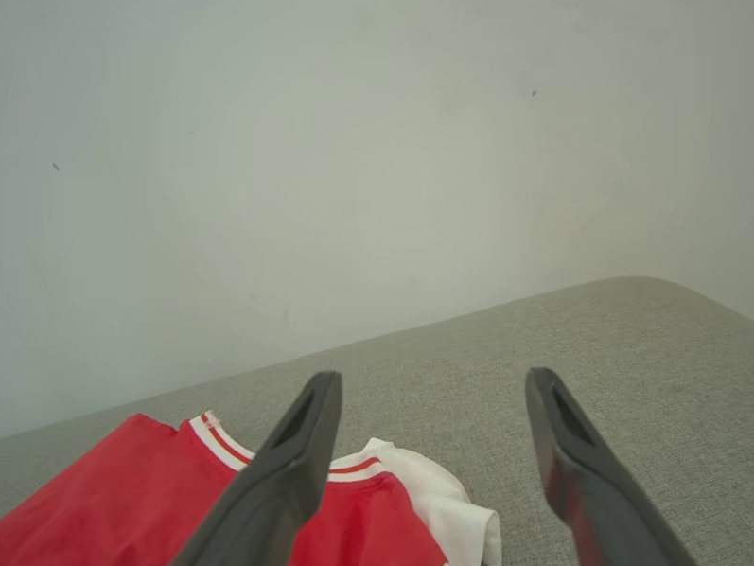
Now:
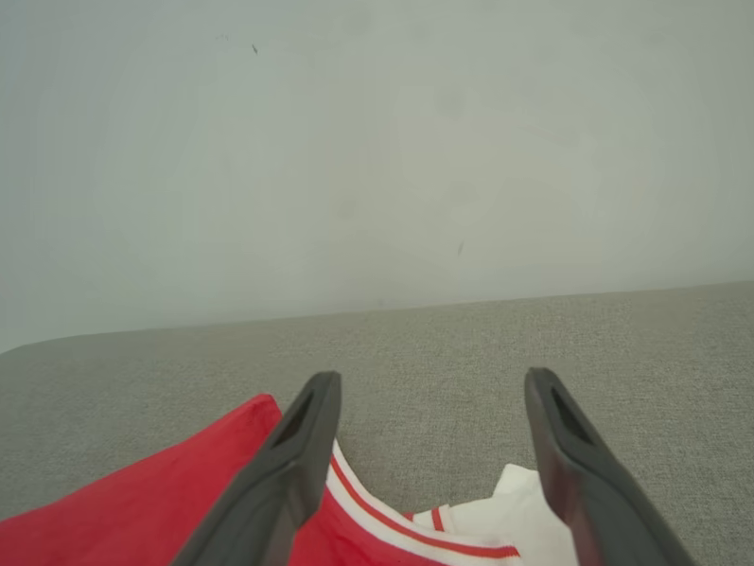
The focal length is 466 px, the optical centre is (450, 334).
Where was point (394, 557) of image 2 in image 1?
hidden
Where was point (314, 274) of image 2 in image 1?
[145, 363]
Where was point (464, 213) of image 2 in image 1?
[280, 283]
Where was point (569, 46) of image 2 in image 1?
[337, 141]
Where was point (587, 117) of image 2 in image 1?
[366, 193]
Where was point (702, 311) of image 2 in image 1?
[465, 328]
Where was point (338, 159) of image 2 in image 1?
[151, 252]
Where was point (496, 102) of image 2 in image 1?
[287, 189]
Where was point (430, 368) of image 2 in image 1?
[245, 414]
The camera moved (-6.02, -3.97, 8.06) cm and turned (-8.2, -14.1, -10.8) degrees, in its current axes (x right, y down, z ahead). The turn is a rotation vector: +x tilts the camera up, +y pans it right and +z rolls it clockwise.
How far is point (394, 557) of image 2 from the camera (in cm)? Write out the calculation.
Match in image 1: hidden, so can't triangulate
Depth ≈ 19.5 cm
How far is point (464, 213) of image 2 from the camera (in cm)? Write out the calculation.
Match in image 1: (280, 283)
Lens distortion: small
Corrected for the turn = (280, 283) rotated by (8.2, 14.1, 10.8) degrees = (416, 199)
Parallax in x = 416 - 464 = -48 px
Pixels from centre = 416 - 450 = -34 px
Depth = (focal length * move right - pixels from centre * move ahead) / parallax = (466 * (-6.02) - (-34) * 8.06) / (-48) = (-2805.32 - (-274.04)) / (-48) = -2531.28 / (-48) = 52.7 cm
